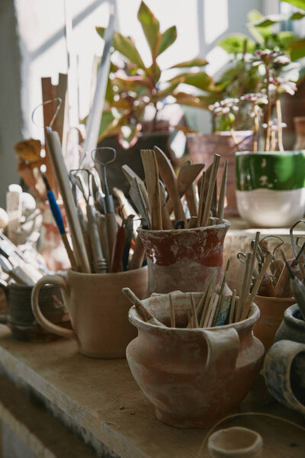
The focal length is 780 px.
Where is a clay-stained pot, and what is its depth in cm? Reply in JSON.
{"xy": [192, 364], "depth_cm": 66.1}
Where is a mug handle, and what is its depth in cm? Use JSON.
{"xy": [37, 308], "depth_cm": 85.4}
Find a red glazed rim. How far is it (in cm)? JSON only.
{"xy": [192, 229], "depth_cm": 76.2}
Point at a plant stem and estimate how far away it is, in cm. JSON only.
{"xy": [268, 111], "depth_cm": 100.0}
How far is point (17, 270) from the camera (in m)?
0.907
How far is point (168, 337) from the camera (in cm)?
66.5
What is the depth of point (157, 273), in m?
0.783
